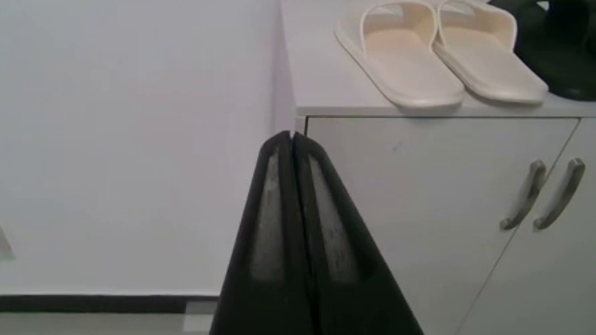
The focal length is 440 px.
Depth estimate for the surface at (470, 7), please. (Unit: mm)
427 mm.

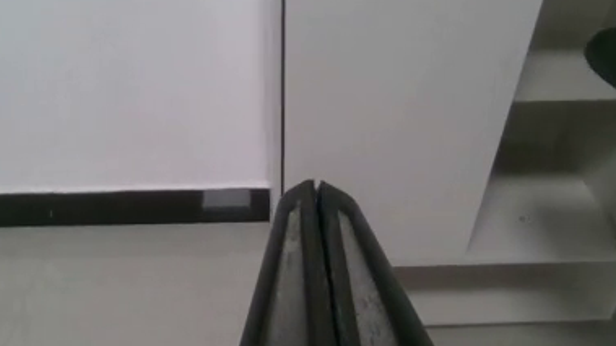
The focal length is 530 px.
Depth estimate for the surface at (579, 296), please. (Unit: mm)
794 mm.

